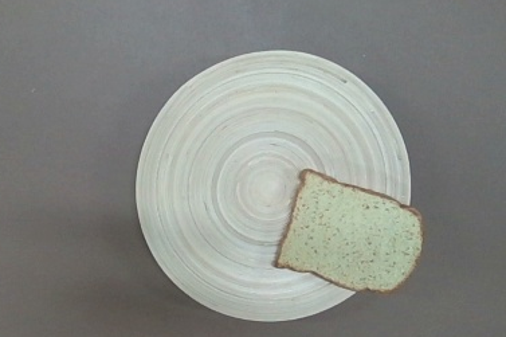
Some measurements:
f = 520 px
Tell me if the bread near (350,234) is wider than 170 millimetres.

No

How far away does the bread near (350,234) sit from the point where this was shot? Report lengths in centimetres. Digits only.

55.9

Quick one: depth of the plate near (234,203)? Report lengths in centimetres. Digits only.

59.7

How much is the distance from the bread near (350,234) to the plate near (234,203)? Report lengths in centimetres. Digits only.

13.2

